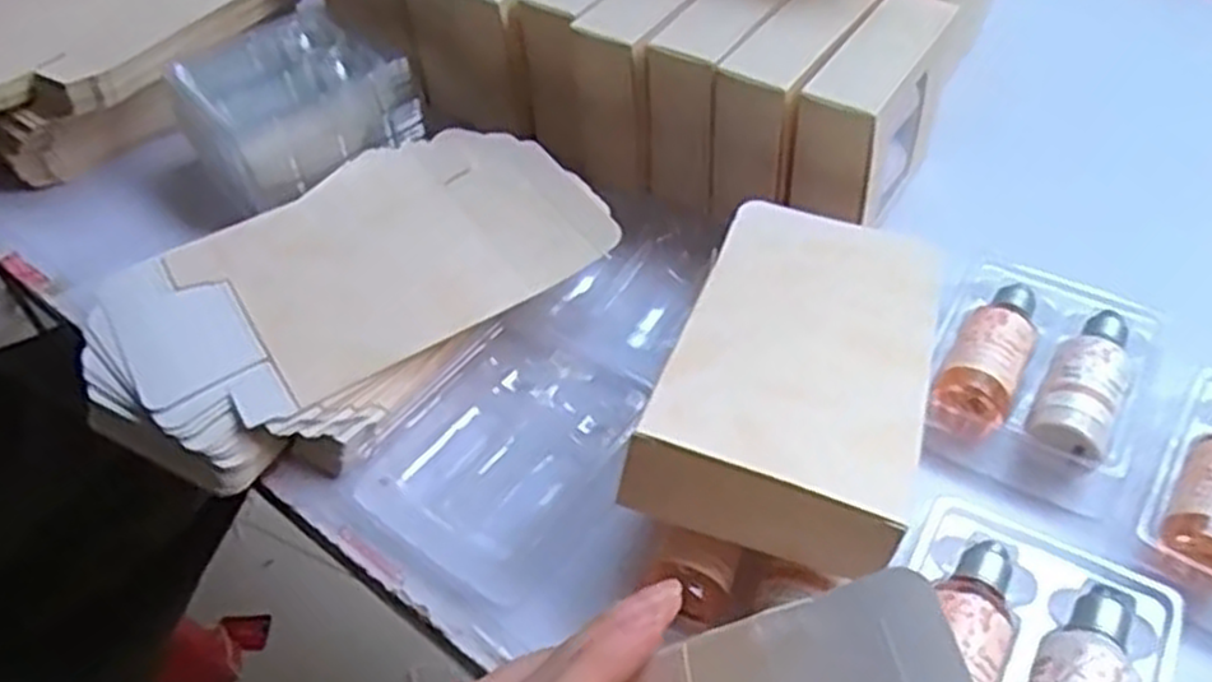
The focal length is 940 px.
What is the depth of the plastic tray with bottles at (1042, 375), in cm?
39.6
